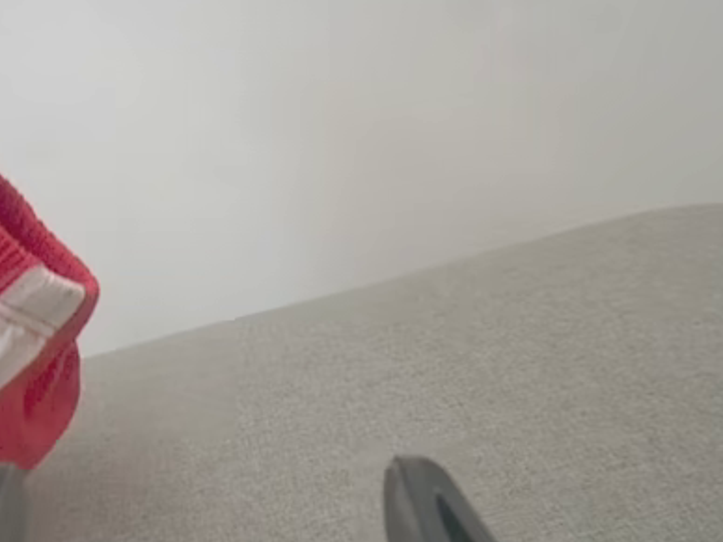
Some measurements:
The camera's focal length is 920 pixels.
Range to the spot at 213,466? Answer: 35.4 centimetres.
Measure how far the spot at 163,252 and the spot at 75,56 are from each other. Answer: 14.1 centimetres.
From the spot at 241,153, how far is the spot at 535,162? Answer: 20.8 centimetres.
The spot at 535,162 is how far from the camera? Answer: 69.6 centimetres.
As seen in the photo, which lies farther from the camera: the spot at 369,187 or the spot at 586,472? Answer: The spot at 369,187.
Camera-to-spot at 241,153 range? Answer: 65.9 centimetres.
